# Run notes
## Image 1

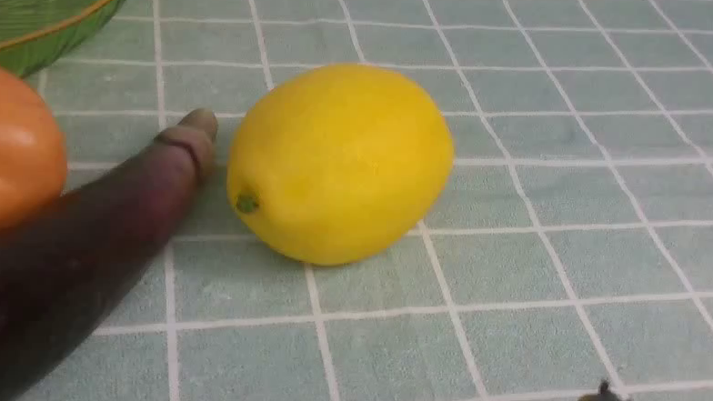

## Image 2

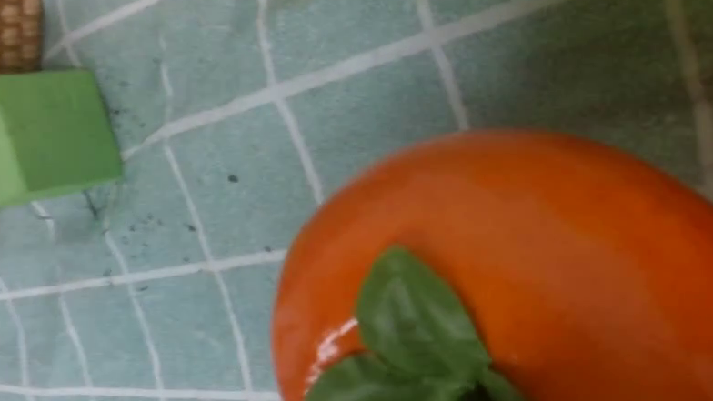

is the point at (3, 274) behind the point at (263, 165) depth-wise yes
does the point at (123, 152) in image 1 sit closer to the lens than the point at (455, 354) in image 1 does no
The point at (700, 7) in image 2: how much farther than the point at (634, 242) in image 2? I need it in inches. about 1.9 inches
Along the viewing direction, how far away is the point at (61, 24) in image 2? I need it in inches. about 11.3 inches
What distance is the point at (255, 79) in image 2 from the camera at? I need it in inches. about 8.8 inches
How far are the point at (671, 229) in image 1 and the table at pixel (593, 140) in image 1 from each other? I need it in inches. about 2.4 inches
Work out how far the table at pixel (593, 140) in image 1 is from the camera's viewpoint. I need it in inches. about 14.8 inches
